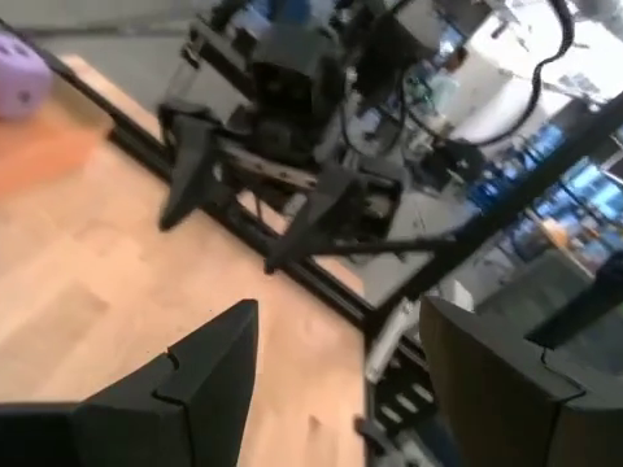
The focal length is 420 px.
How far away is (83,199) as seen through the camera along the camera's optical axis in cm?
53.5

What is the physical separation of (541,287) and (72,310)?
1.52m

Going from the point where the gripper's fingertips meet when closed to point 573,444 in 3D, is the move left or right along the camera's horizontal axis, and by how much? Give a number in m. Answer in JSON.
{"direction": "right", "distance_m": 0.028}

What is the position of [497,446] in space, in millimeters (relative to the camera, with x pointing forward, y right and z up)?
(72, 32, -37)

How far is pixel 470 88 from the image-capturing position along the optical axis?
187.99 inches

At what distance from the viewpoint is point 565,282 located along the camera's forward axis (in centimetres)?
146.9

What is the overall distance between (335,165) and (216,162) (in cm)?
9.0

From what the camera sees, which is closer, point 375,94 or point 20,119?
point 375,94

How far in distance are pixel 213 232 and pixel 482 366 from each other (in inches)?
25.12

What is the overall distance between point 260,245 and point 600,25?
4849mm

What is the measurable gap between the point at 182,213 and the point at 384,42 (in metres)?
0.18

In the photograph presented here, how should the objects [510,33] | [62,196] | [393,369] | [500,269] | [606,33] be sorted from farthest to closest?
[500,269] > [510,33] > [606,33] > [393,369] > [62,196]

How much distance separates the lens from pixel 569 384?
6.2 centimetres

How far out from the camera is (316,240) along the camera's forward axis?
0.26 meters

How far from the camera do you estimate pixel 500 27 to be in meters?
4.69

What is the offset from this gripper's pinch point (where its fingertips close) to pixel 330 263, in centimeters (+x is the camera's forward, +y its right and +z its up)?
(74.7, 3.1, -4.2)

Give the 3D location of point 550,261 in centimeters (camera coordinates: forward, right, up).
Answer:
(151.6, 85.3, -10.0)

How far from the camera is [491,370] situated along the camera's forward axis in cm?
7.3

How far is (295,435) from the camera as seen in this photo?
1.626 ft

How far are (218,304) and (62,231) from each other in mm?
211

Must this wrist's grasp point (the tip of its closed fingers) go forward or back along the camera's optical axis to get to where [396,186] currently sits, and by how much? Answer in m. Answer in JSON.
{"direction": "forward", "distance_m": 0.155}

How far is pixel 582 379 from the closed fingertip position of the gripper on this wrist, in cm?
5.7

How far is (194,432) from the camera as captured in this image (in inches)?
2.42

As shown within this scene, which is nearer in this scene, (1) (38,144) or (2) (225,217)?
(1) (38,144)

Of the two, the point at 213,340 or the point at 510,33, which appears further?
the point at 510,33

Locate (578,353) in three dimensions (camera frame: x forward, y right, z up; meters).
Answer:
(1.462, 0.918, -0.414)

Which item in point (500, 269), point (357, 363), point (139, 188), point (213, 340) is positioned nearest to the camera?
point (213, 340)
